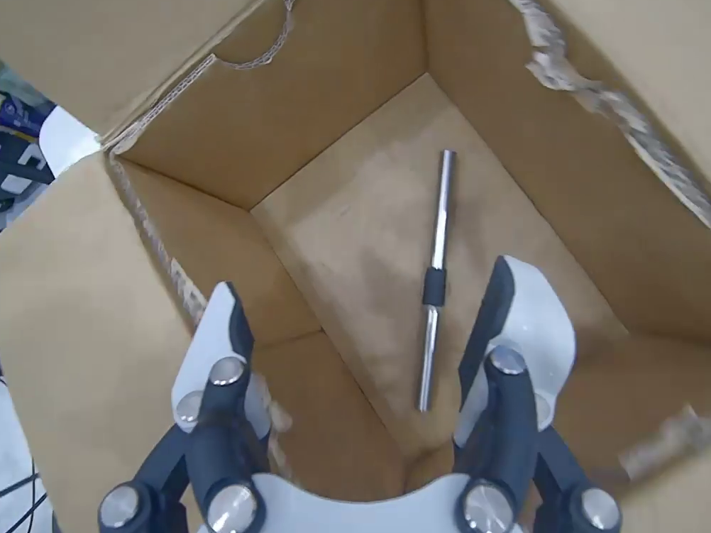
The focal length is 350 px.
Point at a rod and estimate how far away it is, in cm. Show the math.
Location: (435, 276)
Edge pixels: (421, 412), (449, 150)
Size in pixels = sqrt((449 - 421)**2 + (412 - 150)**2) = 263 px
Actual size ~ 23.4 cm
Depth = focal length * actual size / size in pixels = 350 * 23.4 / 263 = 31.1 cm
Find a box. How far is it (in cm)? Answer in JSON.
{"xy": [621, 62], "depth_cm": 15.1}
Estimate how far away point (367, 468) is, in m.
0.25
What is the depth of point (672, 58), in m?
0.14
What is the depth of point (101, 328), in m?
0.19
